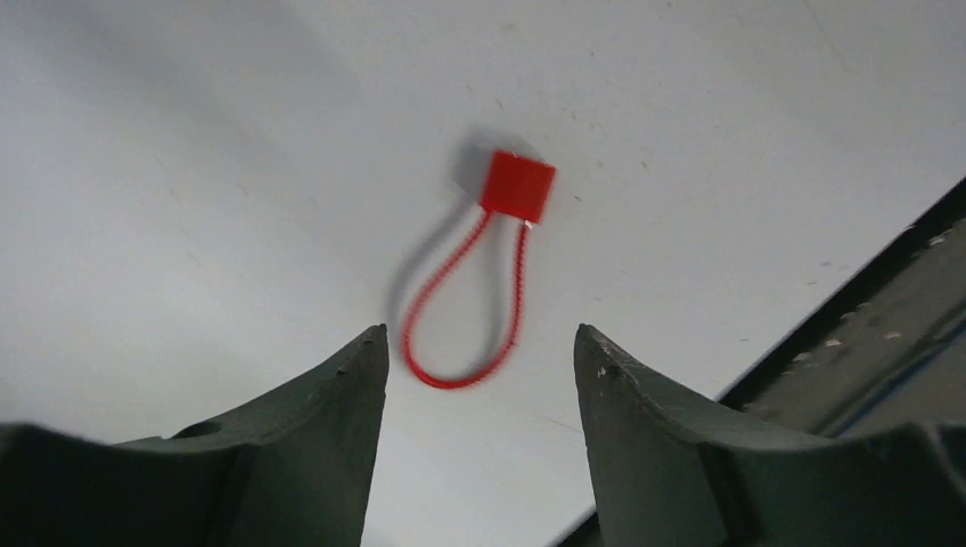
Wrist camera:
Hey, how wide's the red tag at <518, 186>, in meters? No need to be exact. around 0.03 m
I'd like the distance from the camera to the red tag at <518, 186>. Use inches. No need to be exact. around 10 in
